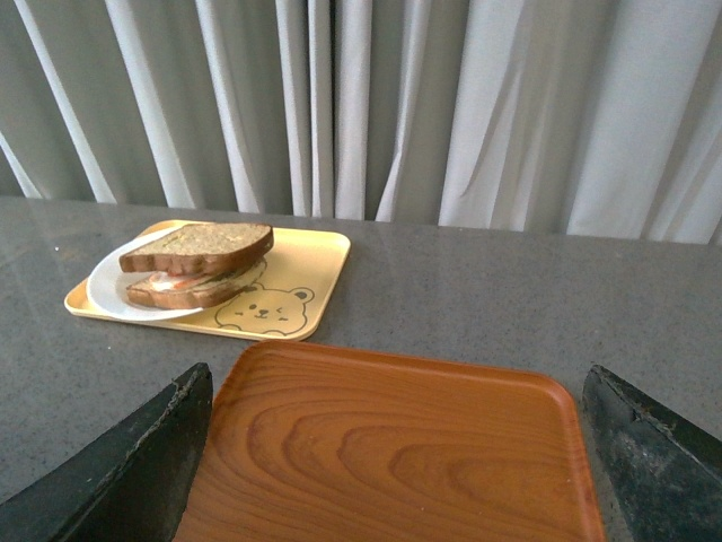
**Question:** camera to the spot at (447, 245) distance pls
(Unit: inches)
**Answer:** 25.0

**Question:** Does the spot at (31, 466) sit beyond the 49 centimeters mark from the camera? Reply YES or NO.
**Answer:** NO

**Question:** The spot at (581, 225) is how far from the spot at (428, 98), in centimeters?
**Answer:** 27.8

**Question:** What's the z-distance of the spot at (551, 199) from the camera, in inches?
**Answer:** 25.0

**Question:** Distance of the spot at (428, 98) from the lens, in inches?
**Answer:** 23.0

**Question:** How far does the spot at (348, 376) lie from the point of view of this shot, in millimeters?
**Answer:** 425

